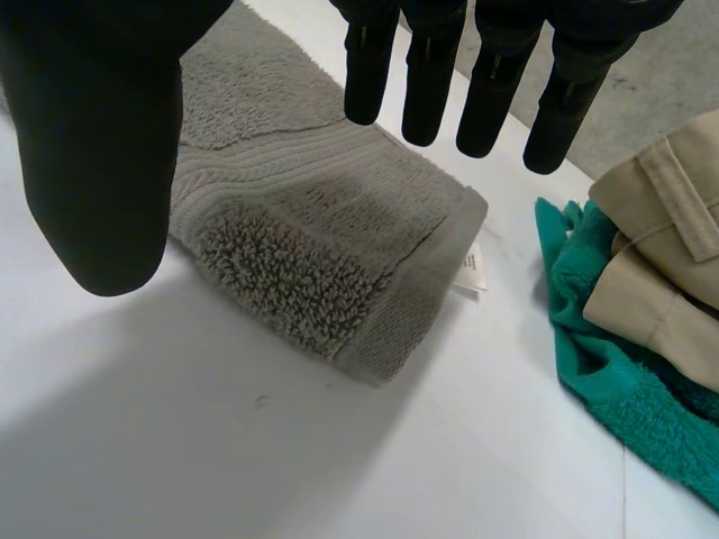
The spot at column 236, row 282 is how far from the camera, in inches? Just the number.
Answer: 6
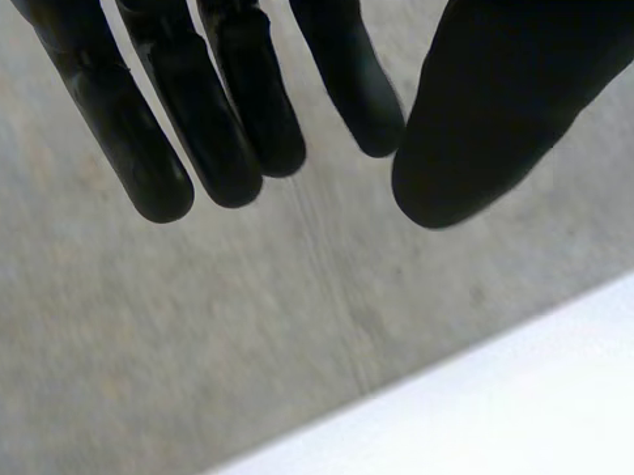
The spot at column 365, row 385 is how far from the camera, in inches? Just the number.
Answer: 29
